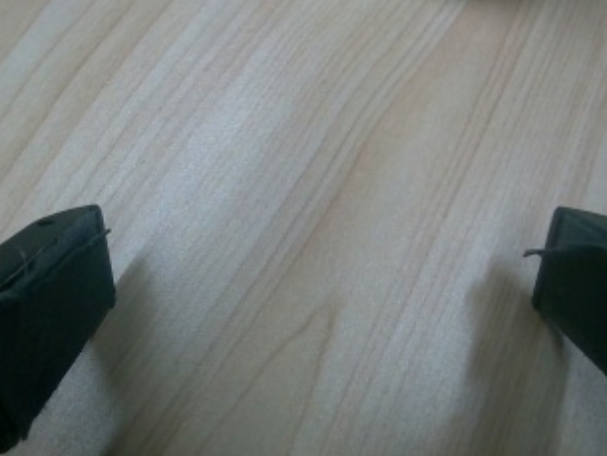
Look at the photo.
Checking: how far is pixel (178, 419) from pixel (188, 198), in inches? 2.0
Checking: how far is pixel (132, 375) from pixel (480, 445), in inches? 2.8
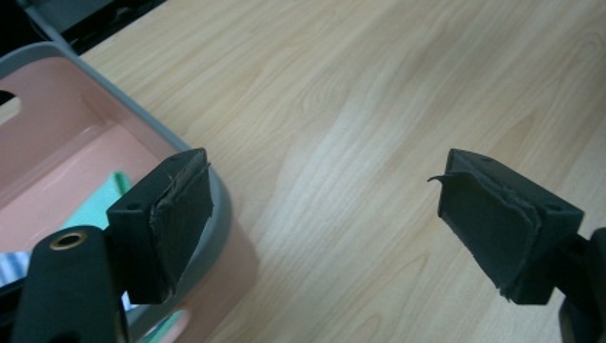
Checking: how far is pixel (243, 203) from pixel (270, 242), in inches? 1.6
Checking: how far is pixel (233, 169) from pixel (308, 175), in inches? 2.5
